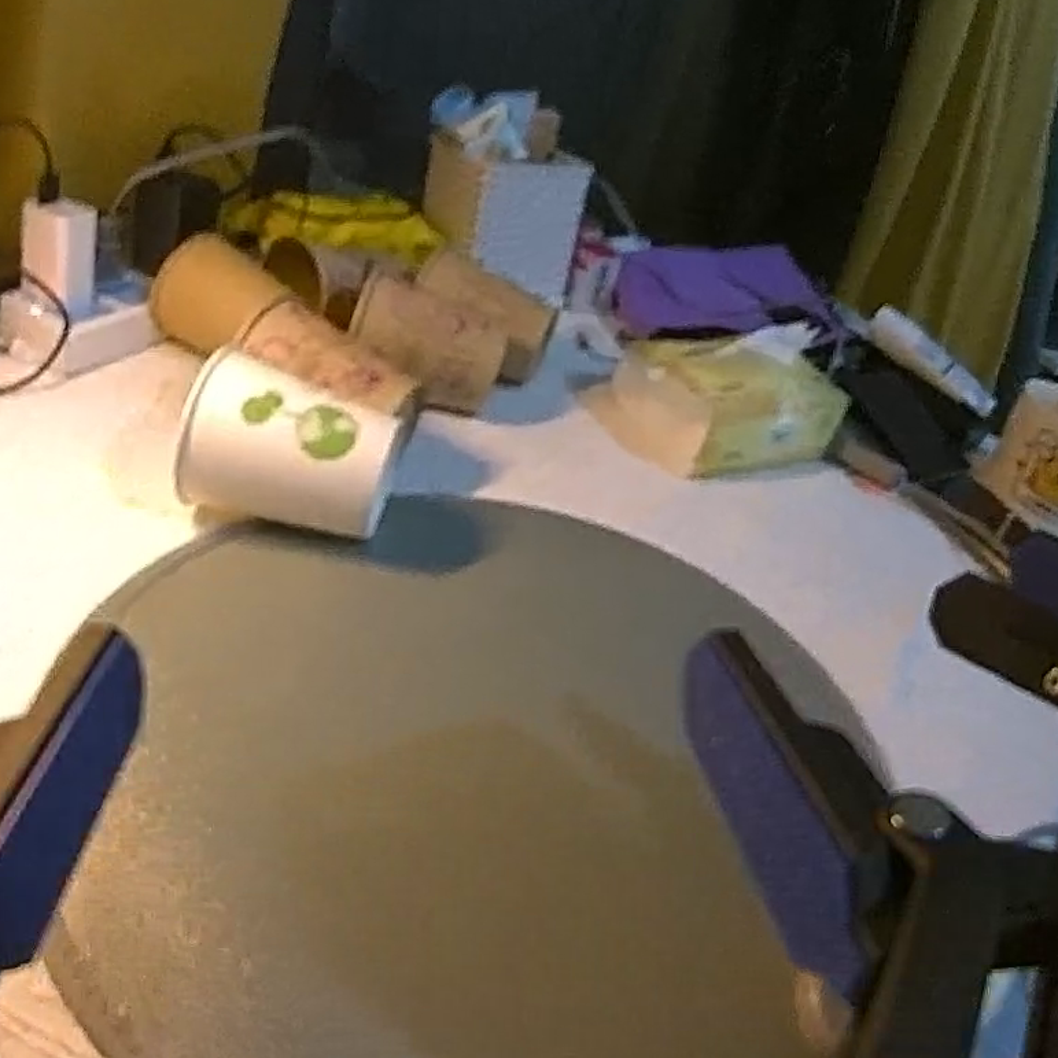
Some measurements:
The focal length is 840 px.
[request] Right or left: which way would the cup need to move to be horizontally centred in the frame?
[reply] right
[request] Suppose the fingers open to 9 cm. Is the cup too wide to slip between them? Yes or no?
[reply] no
